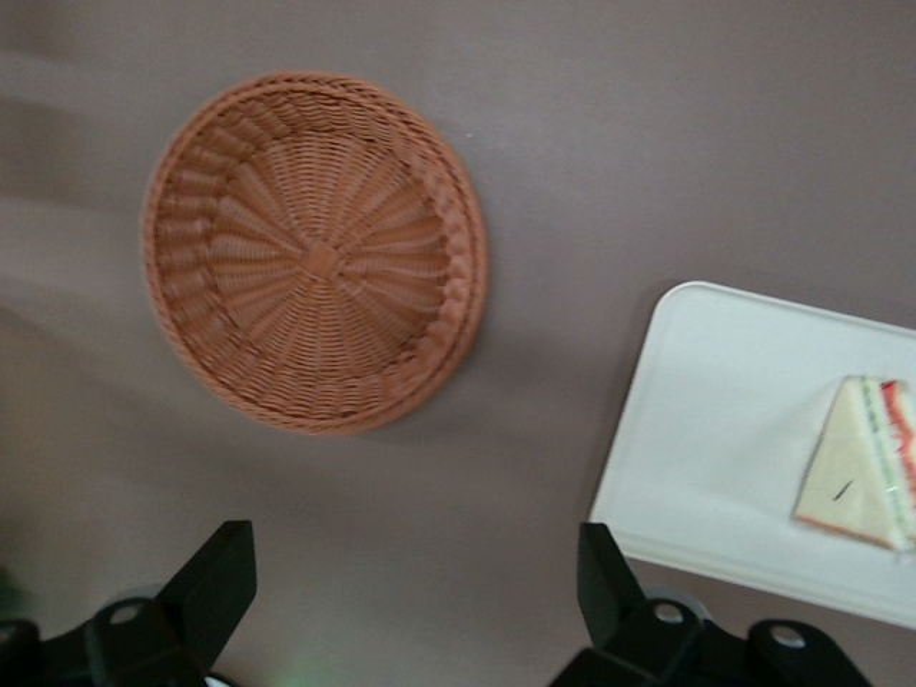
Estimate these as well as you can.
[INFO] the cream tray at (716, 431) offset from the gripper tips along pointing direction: 33cm
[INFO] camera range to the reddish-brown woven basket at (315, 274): 49cm
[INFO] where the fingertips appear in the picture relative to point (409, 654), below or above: Above
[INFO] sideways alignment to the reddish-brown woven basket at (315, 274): Left by 12cm
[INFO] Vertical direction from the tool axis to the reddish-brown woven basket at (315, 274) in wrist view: Up
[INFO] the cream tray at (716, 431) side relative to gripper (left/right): Right
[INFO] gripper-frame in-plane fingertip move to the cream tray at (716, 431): Right by 24cm / down by 8cm
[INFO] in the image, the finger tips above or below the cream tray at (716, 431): Below
